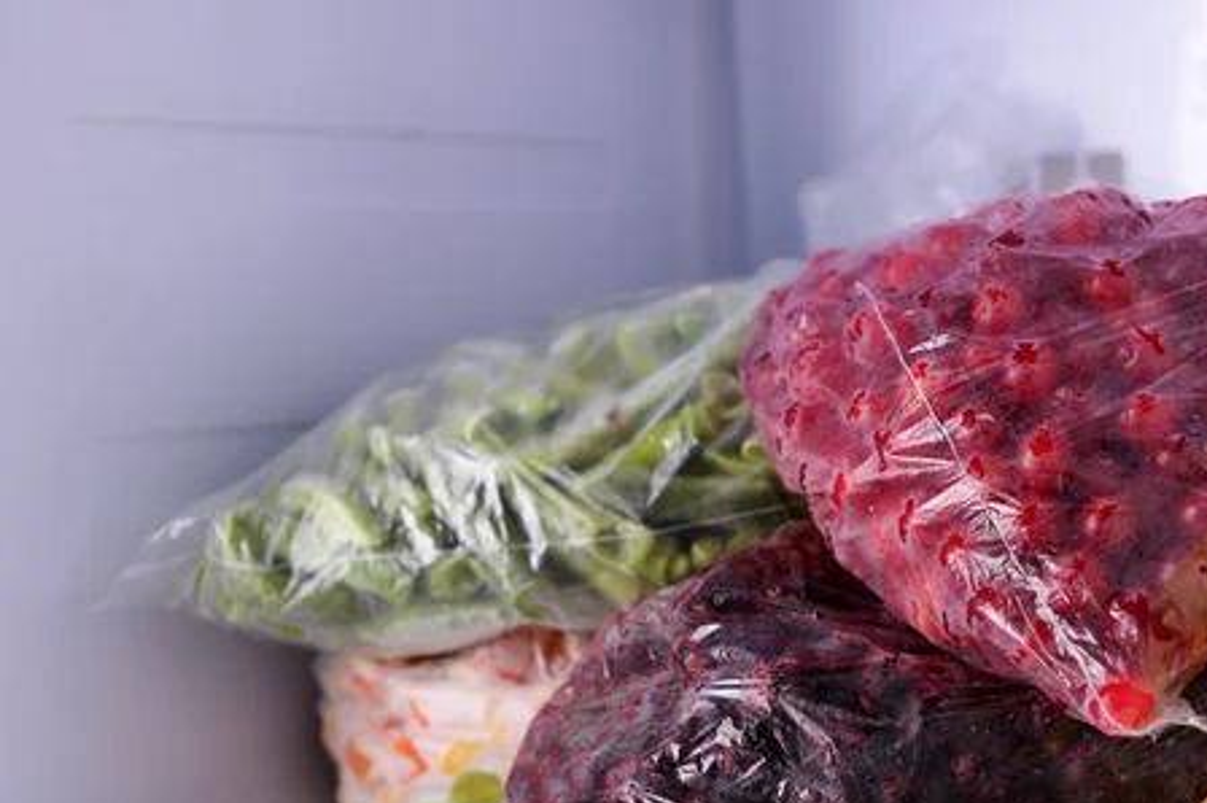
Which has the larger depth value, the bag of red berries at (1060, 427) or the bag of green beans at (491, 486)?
The bag of green beans is the more distant one.
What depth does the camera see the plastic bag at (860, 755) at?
29.3 in.
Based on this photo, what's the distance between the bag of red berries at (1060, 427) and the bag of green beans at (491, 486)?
I'd say 7.9 in.
